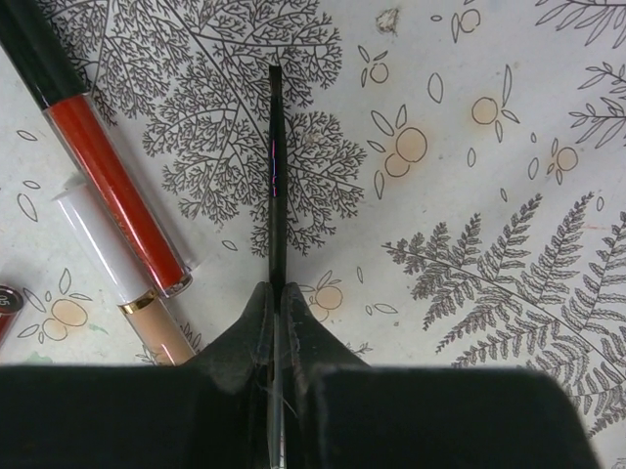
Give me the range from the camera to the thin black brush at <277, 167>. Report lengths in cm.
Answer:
13 cm.
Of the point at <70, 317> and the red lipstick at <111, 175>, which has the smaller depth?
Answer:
The red lipstick at <111, 175>.
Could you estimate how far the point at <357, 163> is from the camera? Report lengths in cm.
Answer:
14 cm.
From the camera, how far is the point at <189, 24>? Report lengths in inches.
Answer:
5 in.
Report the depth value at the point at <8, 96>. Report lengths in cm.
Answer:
12 cm.
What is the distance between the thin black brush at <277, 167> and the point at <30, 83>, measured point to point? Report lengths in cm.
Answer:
7 cm.
